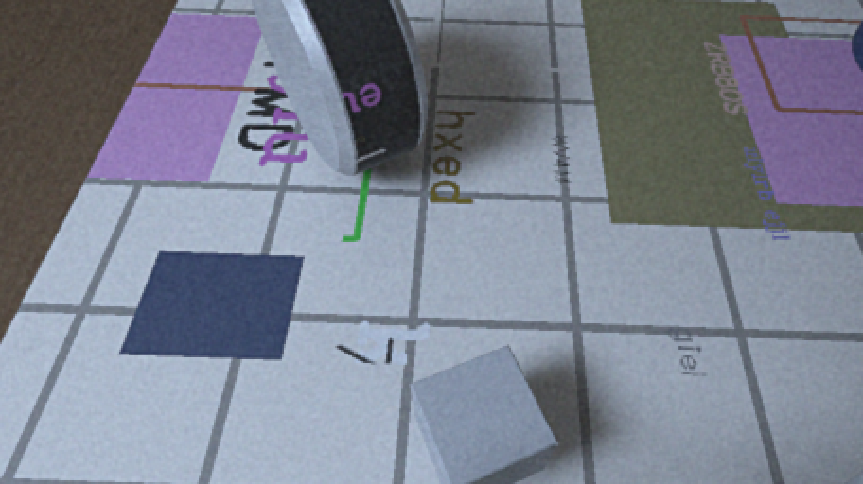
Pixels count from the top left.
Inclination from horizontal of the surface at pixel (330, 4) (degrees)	31
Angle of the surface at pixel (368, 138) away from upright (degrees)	3
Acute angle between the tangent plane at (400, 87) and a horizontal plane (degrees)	72
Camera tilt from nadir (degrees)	34
